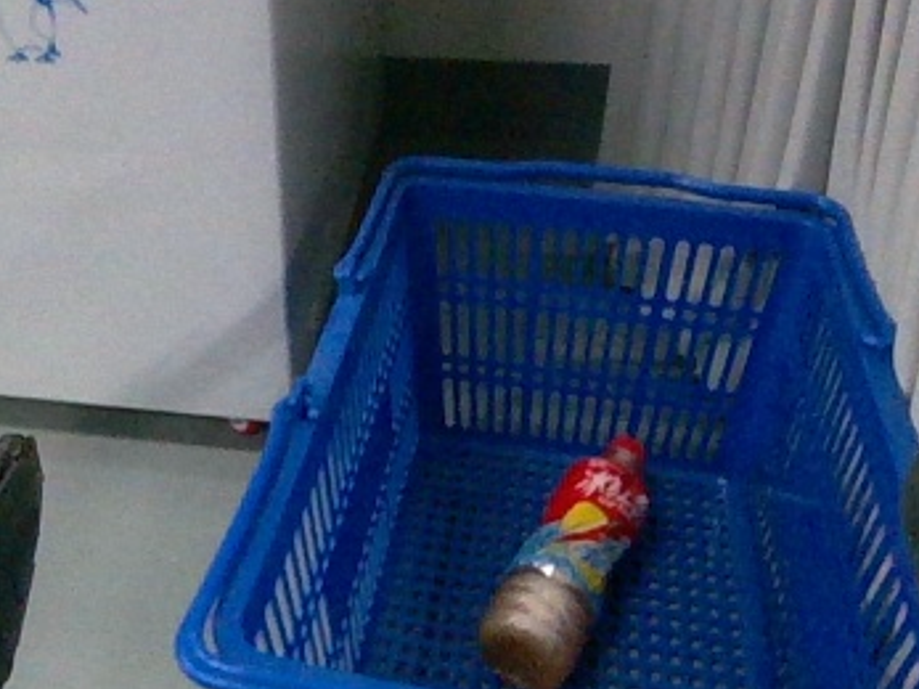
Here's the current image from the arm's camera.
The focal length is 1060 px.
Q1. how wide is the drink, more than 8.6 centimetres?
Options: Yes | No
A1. No

